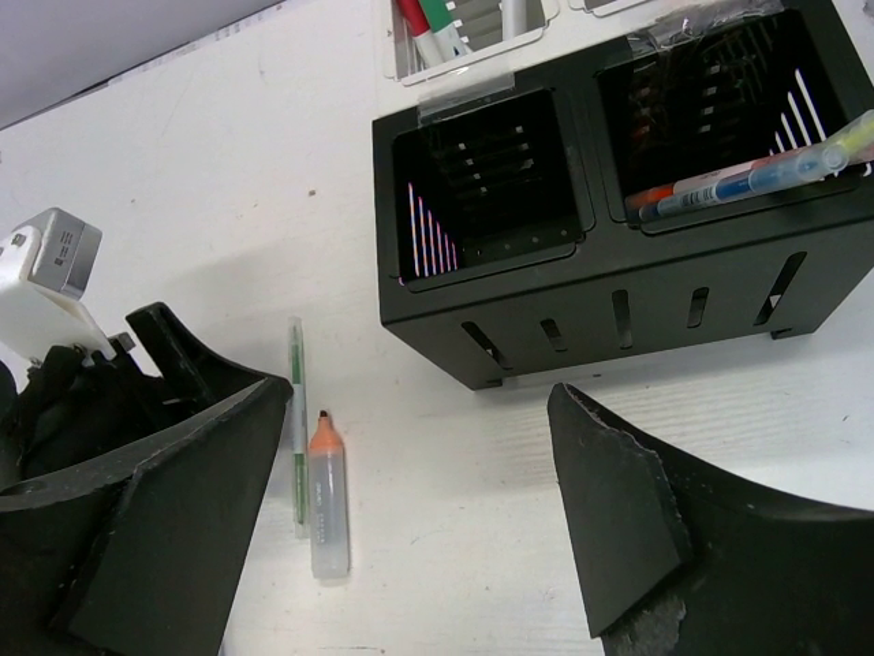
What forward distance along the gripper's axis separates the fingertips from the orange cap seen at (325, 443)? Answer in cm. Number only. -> 8.3
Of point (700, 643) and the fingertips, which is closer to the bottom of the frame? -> point (700, 643)
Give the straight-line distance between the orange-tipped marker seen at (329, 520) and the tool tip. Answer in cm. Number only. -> 21.3
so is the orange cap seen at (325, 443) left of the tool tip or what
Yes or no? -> yes
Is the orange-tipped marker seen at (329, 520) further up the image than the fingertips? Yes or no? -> no
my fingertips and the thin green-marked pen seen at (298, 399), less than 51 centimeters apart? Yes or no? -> yes
